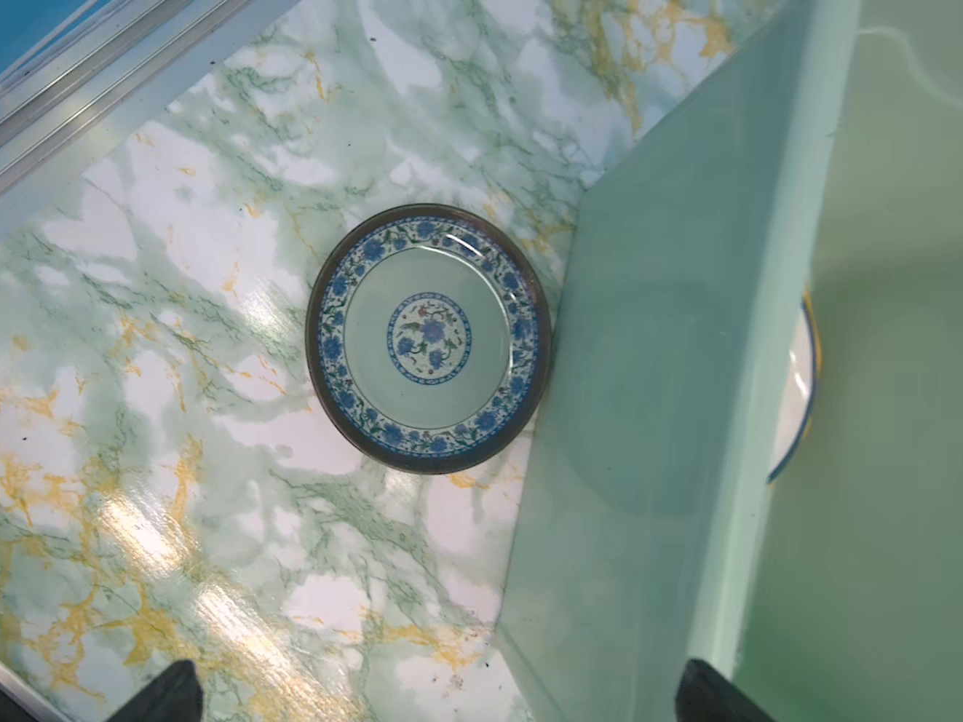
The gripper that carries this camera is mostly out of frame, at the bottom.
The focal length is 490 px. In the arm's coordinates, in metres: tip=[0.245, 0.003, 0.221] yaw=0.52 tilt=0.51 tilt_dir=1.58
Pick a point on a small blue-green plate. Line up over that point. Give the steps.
Small blue-green plate: pixel (429, 337)
Going straight down, the gripper lands at: (336, 486)
Offset right in the picture ≈ 0.059 m
Offset up in the picture ≈ 0.087 m
Picture right, in the arm's axes = (cos(yaw), sin(yaw)) = (cos(0.52), sin(0.52)) = (0.868, 0.497)
Picture up, in the arm's axes = (-sin(yaw), cos(yaw)) = (-0.497, 0.868)
Move = offset right × picture right + offset up × picture up = 0.059 × (0.868, 0.497) + 0.087 × (-0.497, 0.868) = (0.008, 0.105) m
New position = tip + move = (0.245, 0.003) + (0.008, 0.105) = (0.253, 0.108) m
Length of the move = √(0.008² + 0.105²) = 0.105 m
Lined up before moving (within 0.02 m)? 0.105 ≥ 0.02, so no
